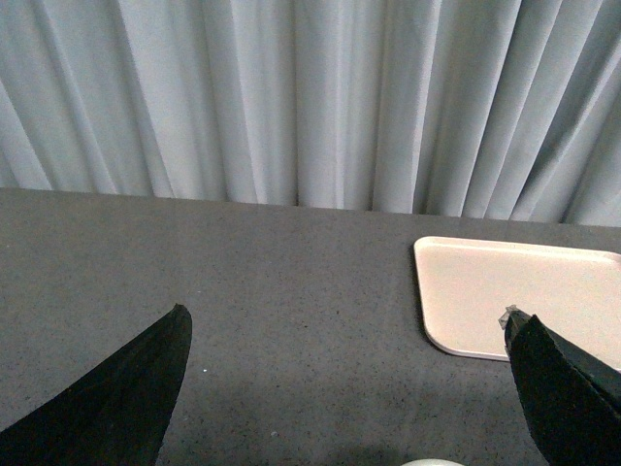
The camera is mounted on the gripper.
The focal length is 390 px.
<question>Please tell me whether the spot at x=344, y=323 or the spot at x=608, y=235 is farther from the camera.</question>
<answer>the spot at x=608, y=235</answer>
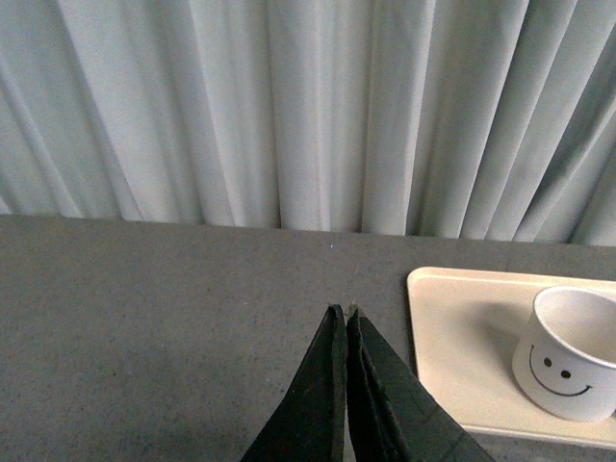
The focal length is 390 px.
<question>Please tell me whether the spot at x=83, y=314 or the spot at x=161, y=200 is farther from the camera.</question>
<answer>the spot at x=161, y=200</answer>
